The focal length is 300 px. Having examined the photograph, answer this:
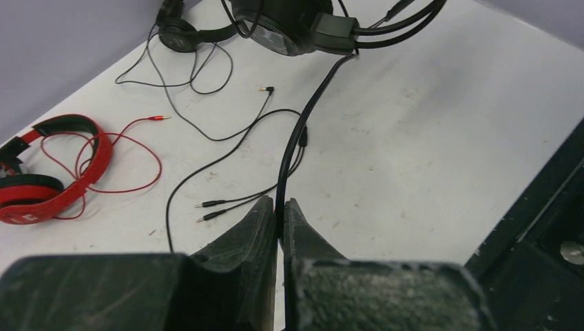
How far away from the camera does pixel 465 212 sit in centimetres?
41.5

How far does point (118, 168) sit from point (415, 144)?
1.618 ft

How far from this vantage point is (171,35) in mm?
550

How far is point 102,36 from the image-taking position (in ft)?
1.86

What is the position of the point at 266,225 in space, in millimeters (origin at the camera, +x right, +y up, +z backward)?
(-8, -20, -104)

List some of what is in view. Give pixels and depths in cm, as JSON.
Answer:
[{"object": "earcup", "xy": [282, 28], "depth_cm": 26.4}]

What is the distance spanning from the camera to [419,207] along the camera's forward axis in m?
0.43

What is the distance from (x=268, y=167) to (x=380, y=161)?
17.5 cm

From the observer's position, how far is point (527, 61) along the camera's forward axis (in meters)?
0.50

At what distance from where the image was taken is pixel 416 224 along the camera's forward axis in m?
0.42

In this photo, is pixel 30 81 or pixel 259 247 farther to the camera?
pixel 30 81

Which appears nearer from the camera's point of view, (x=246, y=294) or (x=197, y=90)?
(x=246, y=294)

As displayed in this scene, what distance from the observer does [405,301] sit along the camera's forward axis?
1.21 inches

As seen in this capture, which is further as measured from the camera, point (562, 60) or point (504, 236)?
point (562, 60)

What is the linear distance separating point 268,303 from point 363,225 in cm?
34.1

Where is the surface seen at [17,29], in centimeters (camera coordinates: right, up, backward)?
(-43.8, 22.3, -47.4)

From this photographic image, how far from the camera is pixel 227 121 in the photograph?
0.52 meters

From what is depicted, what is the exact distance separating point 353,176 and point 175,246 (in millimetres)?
287
